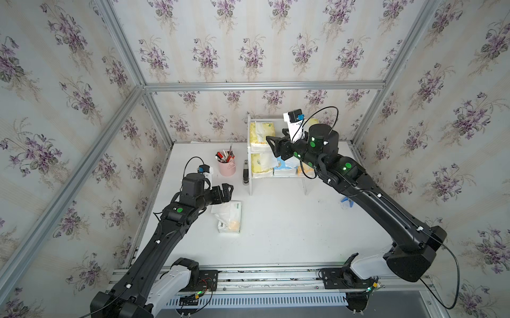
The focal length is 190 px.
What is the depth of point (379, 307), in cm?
70.6
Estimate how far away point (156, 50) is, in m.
0.845
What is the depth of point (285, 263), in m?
0.799
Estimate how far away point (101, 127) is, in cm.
72.6
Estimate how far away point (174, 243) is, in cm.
50.1
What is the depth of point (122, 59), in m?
0.824
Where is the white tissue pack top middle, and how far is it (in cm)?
(228, 214), 87.1 cm
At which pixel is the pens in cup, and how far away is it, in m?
(224, 157), 1.022 m
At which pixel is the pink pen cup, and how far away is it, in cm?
(226, 169), 100.9 cm
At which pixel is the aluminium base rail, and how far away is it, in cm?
(246, 287), 73.4 cm
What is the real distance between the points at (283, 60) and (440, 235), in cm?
84.1
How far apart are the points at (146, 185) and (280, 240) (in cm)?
73.0
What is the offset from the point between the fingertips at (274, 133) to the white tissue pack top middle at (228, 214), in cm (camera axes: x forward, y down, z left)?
21.9, 33.2, 18.8
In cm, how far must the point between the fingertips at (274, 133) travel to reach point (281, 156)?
10.3
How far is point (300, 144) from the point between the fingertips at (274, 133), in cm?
12.6
